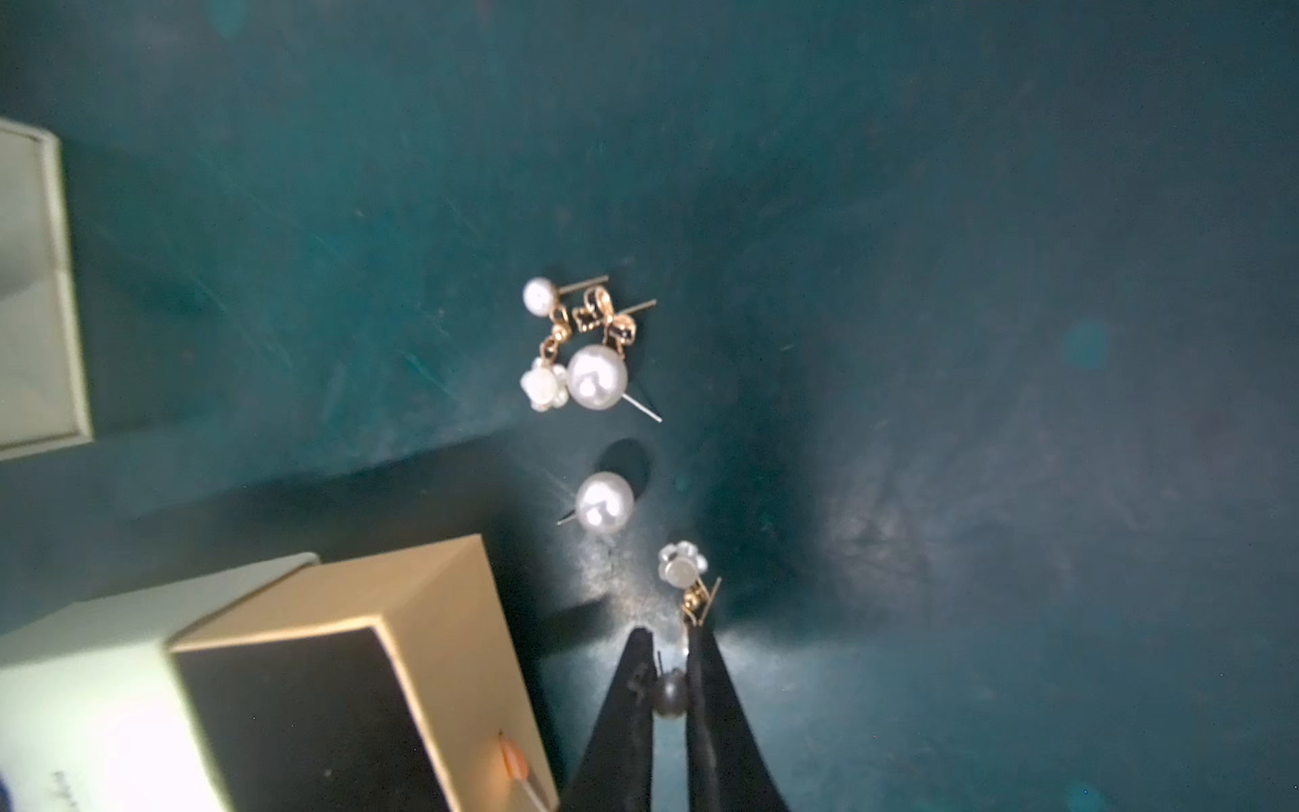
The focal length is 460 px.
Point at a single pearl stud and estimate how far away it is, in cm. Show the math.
Location: (604, 501)
Edge pixels: (575, 495), (631, 510)
Apparent size = sqrt((631 - 575)^2 + (510 - 495)^2) = 58 px
Real size ≈ 1.6 cm
Distance from the camera = focal length * real size / apparent size = 460 * 1.6 / 58 = 12.7 cm
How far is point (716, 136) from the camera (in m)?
0.130
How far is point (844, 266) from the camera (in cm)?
12.7
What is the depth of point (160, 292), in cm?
15.4
